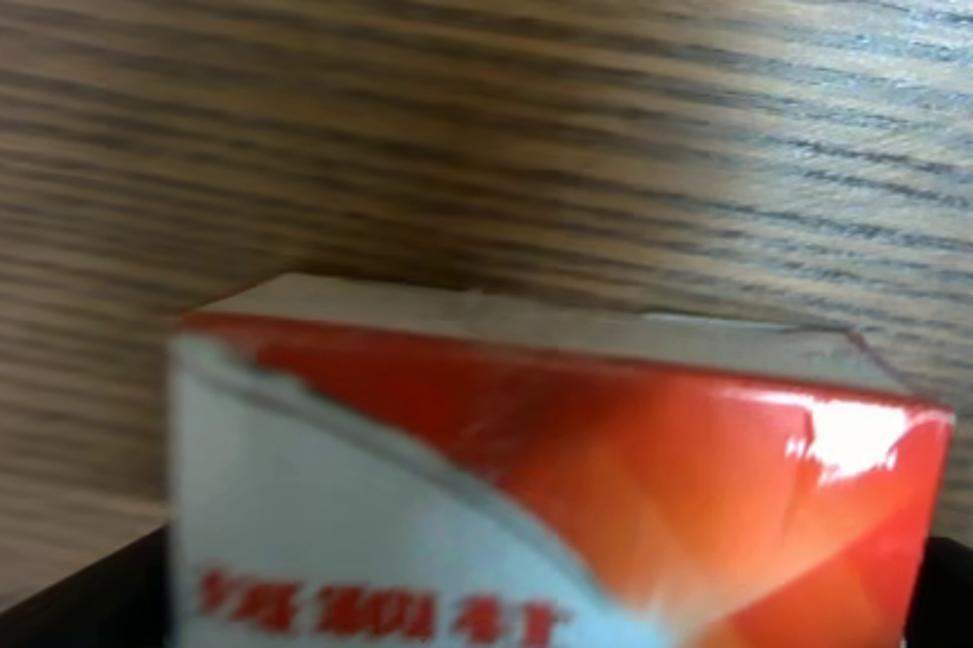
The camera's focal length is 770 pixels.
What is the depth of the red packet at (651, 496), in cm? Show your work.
Actual size ≈ 7.0 cm
Endpoints: (173, 496), (934, 496)
Size in the image = 934 - 173 = 761 px
Depth = focal length × actual size / size in the image = 770 × 7.0 / 761 = 7.1 cm
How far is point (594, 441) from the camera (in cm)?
6.8
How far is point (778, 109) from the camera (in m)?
0.087
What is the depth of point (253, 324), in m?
0.070
